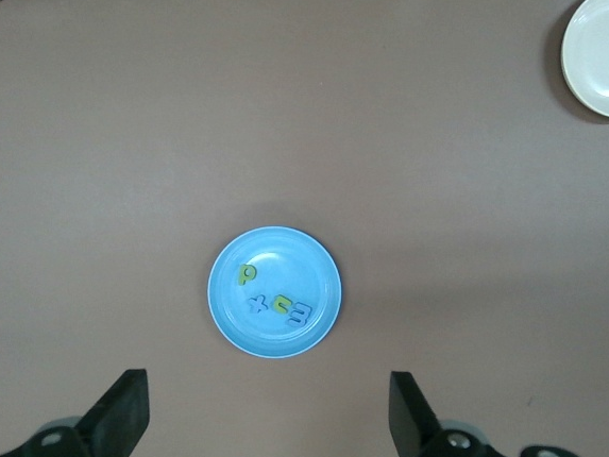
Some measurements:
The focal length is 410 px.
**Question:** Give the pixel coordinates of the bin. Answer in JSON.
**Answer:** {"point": null}

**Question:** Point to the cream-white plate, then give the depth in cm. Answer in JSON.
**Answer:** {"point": [598, 49], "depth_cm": 62}

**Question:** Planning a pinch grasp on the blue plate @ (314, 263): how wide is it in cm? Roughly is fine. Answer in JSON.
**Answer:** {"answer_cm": 20}

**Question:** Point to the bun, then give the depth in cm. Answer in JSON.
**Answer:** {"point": null, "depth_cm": null}

